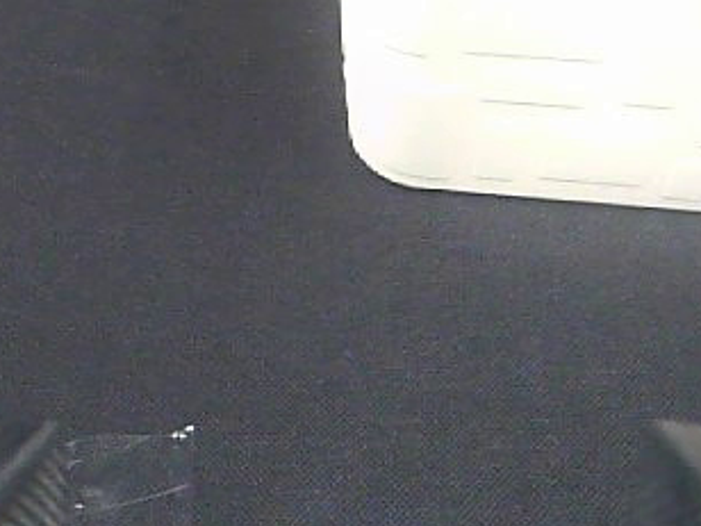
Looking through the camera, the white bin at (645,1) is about 13 inches away.
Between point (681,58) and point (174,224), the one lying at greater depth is point (174,224).
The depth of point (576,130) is 16 inches.
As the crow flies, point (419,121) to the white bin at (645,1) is 4 inches.
